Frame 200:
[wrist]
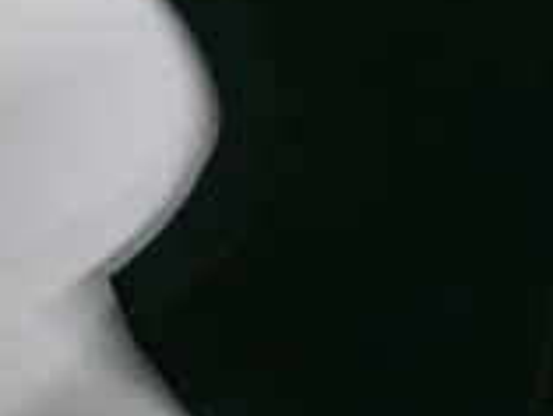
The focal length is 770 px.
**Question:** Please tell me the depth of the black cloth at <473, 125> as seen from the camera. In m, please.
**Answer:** It's about 0.23 meters away.

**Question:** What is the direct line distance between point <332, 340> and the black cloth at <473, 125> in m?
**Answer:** approx 0.08 meters

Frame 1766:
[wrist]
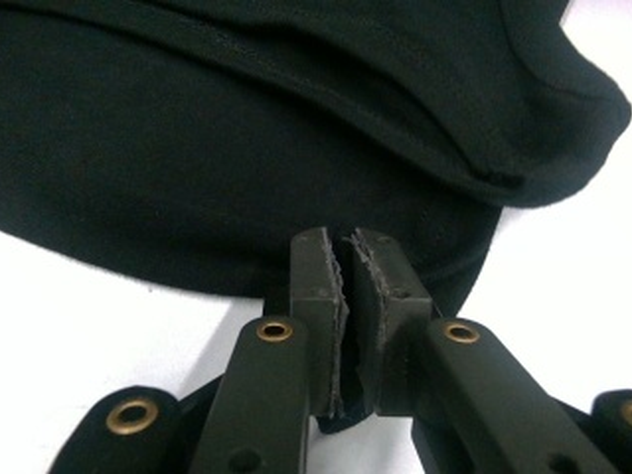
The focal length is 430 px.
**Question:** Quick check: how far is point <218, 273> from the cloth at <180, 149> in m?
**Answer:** About 0.03 meters, straight-line.

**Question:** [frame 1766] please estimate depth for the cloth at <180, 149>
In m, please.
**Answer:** The depth is 0.11 meters.

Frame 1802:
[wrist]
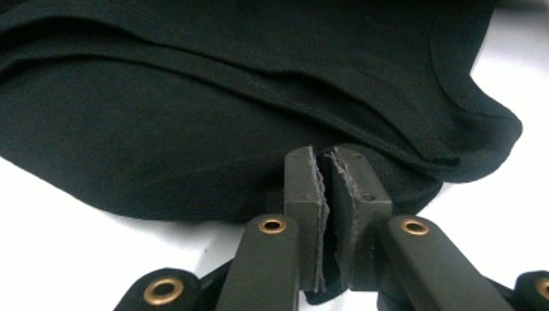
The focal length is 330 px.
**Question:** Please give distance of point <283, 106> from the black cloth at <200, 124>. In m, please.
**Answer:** Best guess: 0.04 meters.

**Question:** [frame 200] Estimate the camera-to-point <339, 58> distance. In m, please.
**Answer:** Roughly 0.23 meters.

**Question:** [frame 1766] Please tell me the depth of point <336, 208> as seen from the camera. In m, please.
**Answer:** 0.11 meters or so.

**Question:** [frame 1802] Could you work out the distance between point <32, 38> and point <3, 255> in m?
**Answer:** Straight line: 0.11 meters.

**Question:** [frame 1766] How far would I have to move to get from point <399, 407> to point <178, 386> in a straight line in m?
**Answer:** roughly 0.06 meters

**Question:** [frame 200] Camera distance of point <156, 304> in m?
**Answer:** Roughly 0.17 meters.

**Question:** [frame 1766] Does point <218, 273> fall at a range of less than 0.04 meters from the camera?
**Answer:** No.

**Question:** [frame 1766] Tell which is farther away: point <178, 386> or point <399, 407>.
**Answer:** I'd go with point <178, 386>.

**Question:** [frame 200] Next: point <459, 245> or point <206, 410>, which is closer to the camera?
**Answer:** That's point <206, 410>.

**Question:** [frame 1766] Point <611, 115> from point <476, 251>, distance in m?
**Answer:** Best guess: 0.05 meters.

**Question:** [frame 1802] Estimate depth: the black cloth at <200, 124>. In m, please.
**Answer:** Approximately 0.15 meters.

